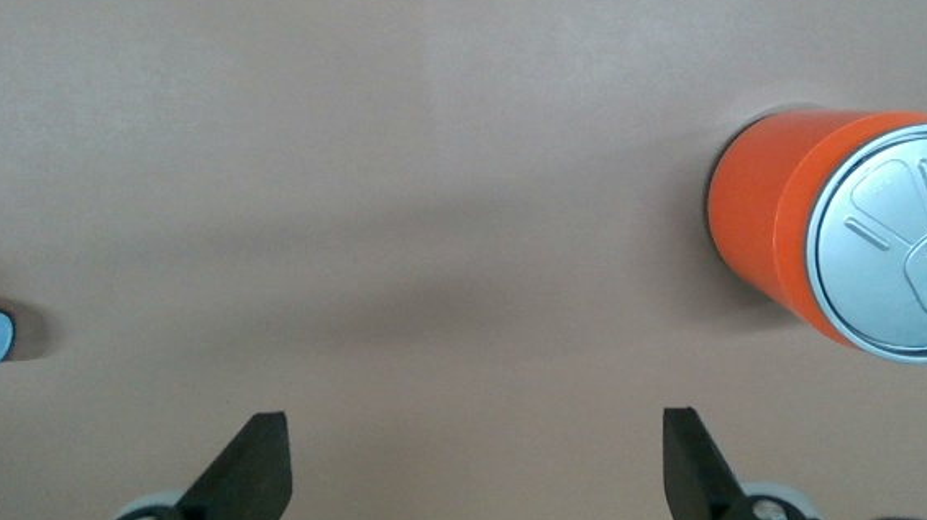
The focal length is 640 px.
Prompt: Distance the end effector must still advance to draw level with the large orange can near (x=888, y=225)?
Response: Roughly 25.9 centimetres.

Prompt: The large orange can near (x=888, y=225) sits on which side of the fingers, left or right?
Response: Hmm, right.

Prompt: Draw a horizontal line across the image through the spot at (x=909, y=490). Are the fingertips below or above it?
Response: The fingertips appear above the spot at (x=909, y=490) in the image.

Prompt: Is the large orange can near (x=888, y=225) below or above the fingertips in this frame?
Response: In the frame, the large orange can near (x=888, y=225) is above the fingertips.

